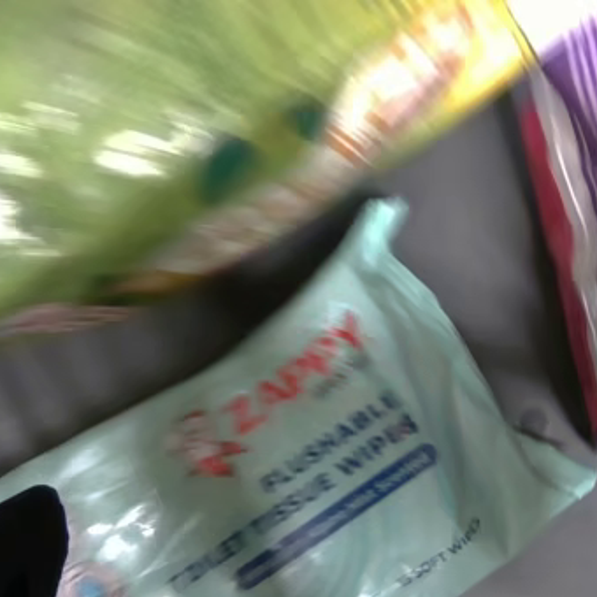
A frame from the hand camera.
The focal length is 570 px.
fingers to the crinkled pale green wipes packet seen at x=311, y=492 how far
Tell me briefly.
About 2.3 centimetres.
